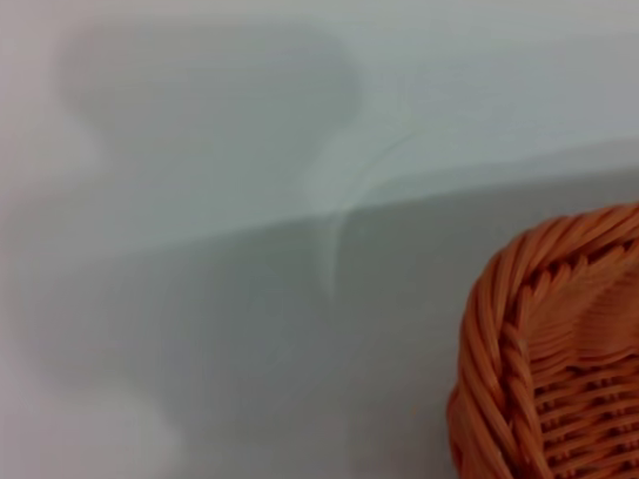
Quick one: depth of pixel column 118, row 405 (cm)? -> 25.7 centimetres.
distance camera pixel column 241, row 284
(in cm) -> 27.2 centimetres.
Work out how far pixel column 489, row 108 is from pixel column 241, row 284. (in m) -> 0.127 metres.
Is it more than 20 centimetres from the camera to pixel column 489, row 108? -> Yes.
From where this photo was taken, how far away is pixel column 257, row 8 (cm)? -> 30.4 centimetres.
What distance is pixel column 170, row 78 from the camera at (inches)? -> 11.5 inches.
